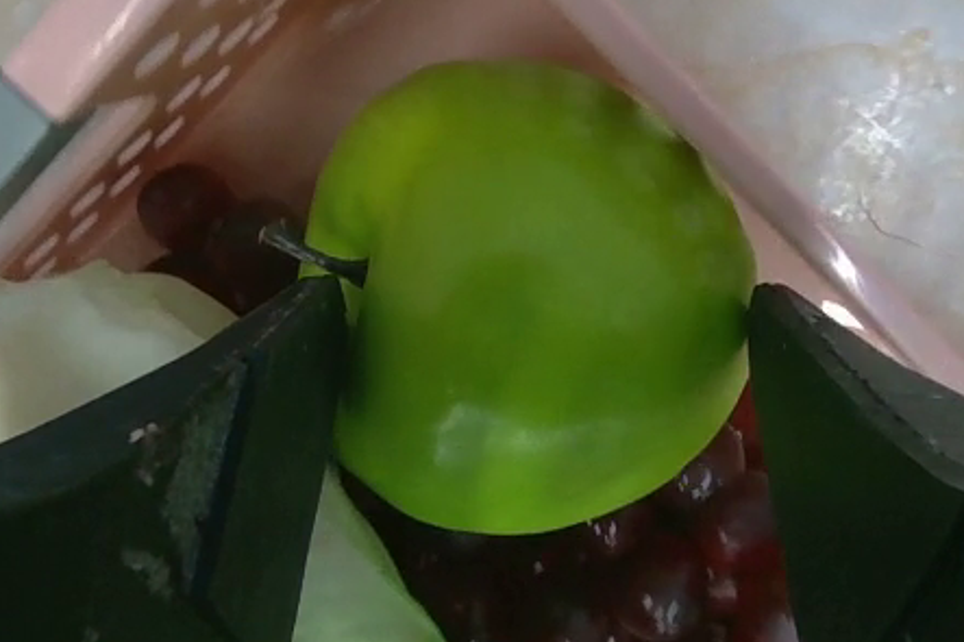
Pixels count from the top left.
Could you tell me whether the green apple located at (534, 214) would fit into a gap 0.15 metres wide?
Yes
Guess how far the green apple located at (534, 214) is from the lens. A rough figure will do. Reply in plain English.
The range from the camera to the green apple located at (534, 214) is 5 inches.
